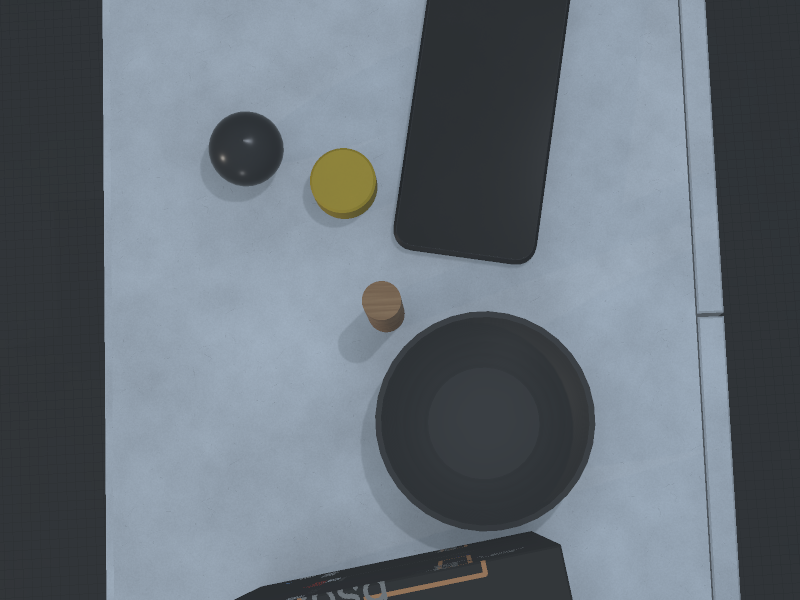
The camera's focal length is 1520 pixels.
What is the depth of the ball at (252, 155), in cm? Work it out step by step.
Actual size ≈ 3.9 cm
Endpoints: (219, 122), (272, 175)
Size in pixels = sqrt((272 - 219)^2 + (175 - 122)^2) = 75 px
Distance from the camera = focal length * actual size / size in pixels = 1520 * 3.9 / 75 = 79.0 cm
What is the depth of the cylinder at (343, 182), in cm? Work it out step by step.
Actual size ≈ 3.7 cm
Endpoints: (343, 148), (343, 218)
Size in pixels = 218 - 148 = 70 px
Distance from the camera = focal length * actual size / size in pixels = 1520 * 3.7 / 70 = 80.3 cm
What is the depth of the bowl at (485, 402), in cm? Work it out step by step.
Actual size ≈ 11.1 cm
Endpoints: (485, 311), (485, 530)
Size in pixels = 530 - 311 = 219 px
Distance from the camera = focal length * actual size / size in pixels = 1520 * 11.1 / 219 = 77.0 cm
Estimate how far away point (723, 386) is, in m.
0.802
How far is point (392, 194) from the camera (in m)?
0.821
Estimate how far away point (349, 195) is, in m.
0.801
